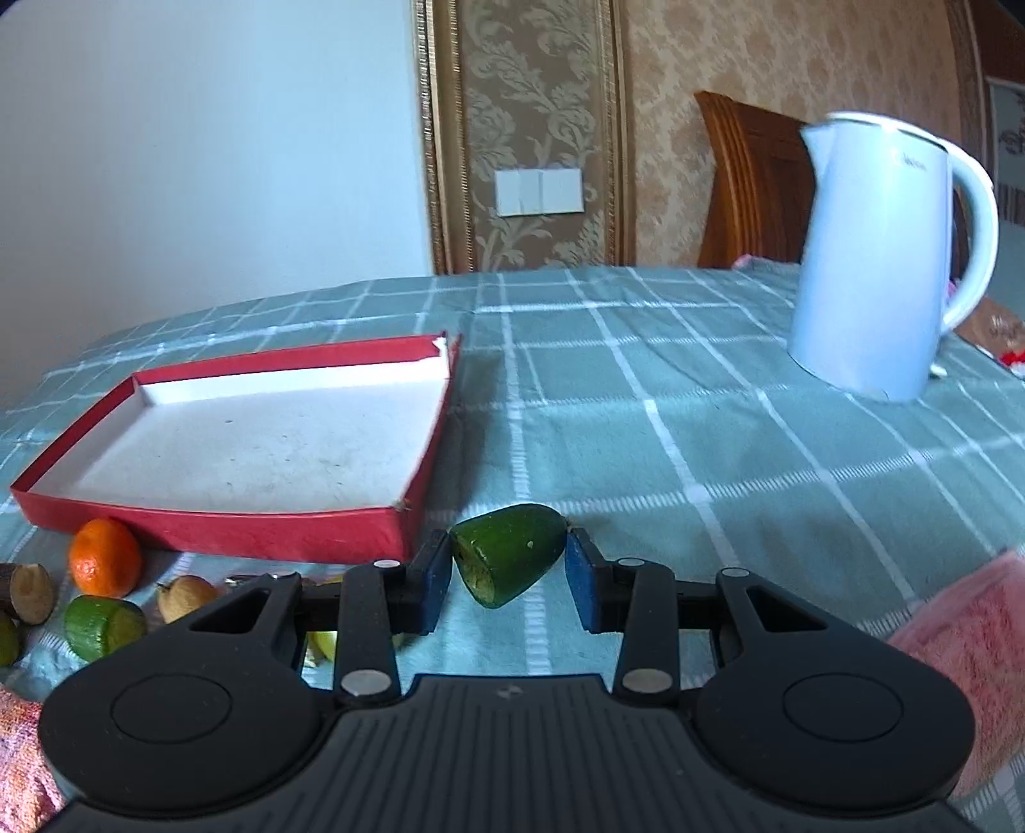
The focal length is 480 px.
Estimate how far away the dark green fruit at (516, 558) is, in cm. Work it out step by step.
True size ≈ 2.4 cm
Opposite edges: (500, 509), (526, 588)
Apparent size = √((526 - 500)² + (588 - 509)²) = 83 px
Distance = focal length · true size / apparent size = 480 · 2.4 / 83 = 13.9 cm
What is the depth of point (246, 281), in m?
0.823
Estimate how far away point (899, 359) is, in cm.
29.0
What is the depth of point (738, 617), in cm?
6.9
